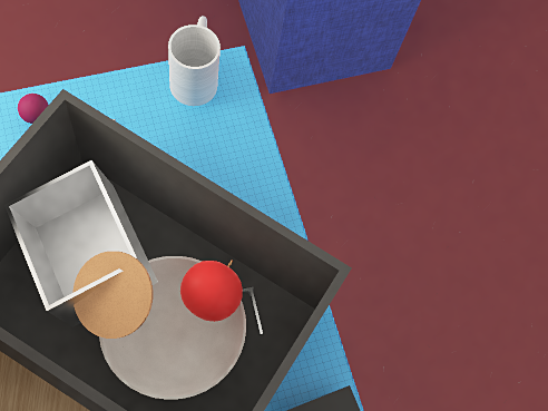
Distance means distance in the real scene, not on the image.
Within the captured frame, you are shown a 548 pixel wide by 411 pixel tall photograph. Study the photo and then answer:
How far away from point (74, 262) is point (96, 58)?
1294 mm

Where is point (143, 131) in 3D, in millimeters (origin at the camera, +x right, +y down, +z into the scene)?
(-176, -99, 1097)

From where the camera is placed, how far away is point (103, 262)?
874mm

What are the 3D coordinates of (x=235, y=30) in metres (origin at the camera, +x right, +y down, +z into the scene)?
(-0.105, -0.478, 2.223)

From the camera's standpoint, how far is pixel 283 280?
1003 millimetres

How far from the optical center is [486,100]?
87.50 inches

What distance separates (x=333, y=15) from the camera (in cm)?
188.5

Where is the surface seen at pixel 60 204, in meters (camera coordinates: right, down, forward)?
(-0.250, -0.001, 0.961)

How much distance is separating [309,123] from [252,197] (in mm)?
1090

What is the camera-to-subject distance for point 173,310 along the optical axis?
1.004 meters

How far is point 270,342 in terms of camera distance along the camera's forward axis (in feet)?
3.296

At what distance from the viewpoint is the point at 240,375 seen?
98.6 cm

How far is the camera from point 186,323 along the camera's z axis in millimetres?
999

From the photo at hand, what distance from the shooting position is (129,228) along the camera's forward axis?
933 millimetres

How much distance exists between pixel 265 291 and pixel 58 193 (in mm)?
281
